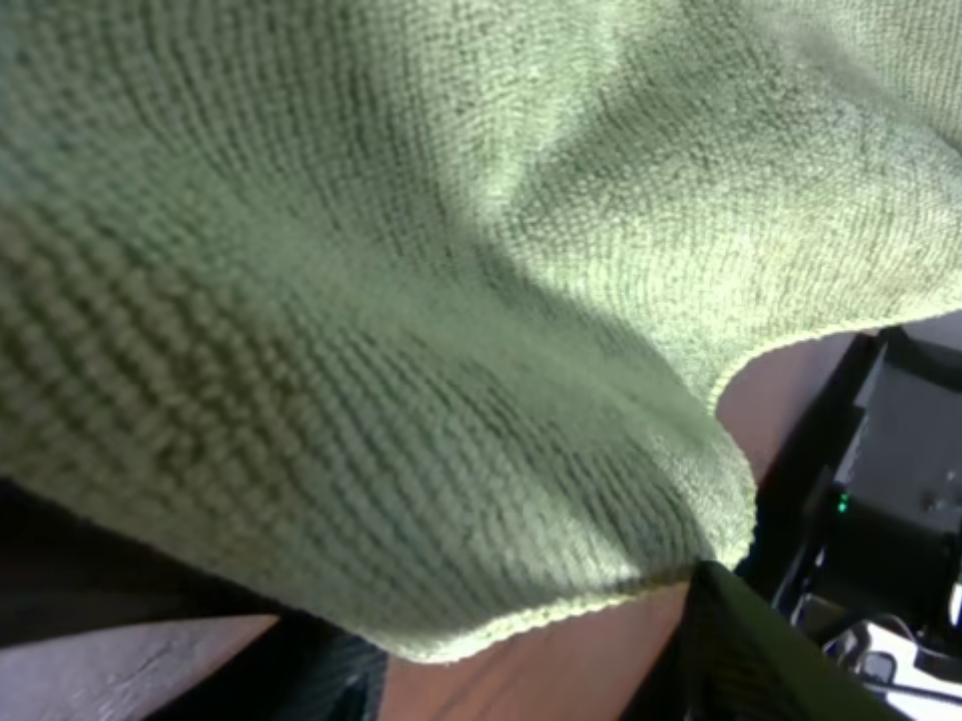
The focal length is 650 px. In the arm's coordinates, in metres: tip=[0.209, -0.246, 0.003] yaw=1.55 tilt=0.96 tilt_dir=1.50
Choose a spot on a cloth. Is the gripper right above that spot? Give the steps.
Cloth: at (351, 261)
Going straight down, the gripper lands at: (431, 540)
Error right in the picture ~ -0.011 m
Error up in the picture ~ 0.051 m
Picture right, in the arm's axes = (cos(yaw), sin(yaw)) = (cos(1.55), sin(1.55)) = (0.021, 1.000)
Picture up, in the arm's axes = (-sin(yaw), cos(yaw)) = (-1.000, 0.021)
Move = error right * picture right + error up * picture up = -0.011 * (0.021, 1.000) + 0.051 * (-1.000, 0.021) = (-0.051, -0.010) m
Goal = tip + move = (0.209, -0.246) + (-0.051, -0.010) = (0.158, -0.256) m
Length of the move = sqrt((-0.051)**2 + (-0.010)**2) = 0.052 m
Lined up (within 0.02 m)? 0.052 >= 0.02, so no
